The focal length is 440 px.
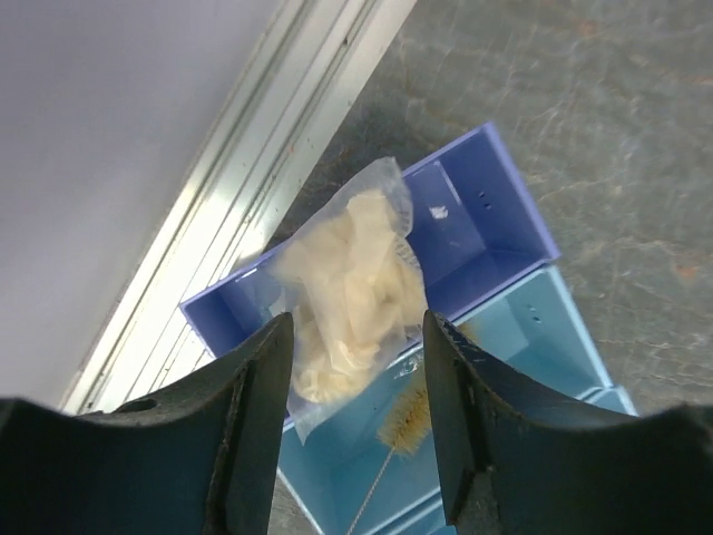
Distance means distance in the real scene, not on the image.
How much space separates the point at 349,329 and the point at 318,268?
0.099 ft

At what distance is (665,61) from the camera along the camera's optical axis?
29.1 centimetres

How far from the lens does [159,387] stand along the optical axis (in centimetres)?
27.7

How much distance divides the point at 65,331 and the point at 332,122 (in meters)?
0.195

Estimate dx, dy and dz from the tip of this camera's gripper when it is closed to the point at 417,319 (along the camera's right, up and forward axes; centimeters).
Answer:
(2.7, -0.5, 5.9)

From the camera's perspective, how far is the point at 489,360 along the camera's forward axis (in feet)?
0.332

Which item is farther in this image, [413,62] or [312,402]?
[413,62]

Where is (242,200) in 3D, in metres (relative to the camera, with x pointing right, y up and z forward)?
(-0.075, 0.043, 0.270)

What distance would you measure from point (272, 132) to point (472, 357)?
0.215 metres

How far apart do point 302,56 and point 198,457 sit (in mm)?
264

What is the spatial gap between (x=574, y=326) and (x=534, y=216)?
0.060 m

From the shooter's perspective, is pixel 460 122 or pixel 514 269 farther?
pixel 460 122

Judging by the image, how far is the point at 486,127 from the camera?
202 mm

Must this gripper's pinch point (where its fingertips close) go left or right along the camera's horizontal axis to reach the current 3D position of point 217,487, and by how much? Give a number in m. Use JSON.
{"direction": "left", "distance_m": 0.023}

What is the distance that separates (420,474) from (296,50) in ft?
0.856

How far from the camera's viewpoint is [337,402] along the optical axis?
204 mm

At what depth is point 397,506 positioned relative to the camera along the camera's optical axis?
8.79 inches

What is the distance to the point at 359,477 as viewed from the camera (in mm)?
258

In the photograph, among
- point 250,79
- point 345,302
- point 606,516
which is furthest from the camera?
point 250,79

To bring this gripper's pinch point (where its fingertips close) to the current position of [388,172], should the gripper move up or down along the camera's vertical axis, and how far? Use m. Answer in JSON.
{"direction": "up", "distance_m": 0.062}

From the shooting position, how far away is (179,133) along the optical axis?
231mm

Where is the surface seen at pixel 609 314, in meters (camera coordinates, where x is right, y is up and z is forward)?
(0.174, -0.032, 0.305)

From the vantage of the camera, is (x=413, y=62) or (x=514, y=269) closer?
(x=514, y=269)

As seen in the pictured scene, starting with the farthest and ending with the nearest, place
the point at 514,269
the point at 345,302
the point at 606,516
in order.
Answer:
the point at 514,269, the point at 345,302, the point at 606,516

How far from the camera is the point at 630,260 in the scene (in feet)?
0.992

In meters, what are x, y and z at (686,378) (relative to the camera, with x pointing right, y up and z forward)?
(0.239, -0.080, 0.318)

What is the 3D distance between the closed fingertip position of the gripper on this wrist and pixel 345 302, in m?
0.043
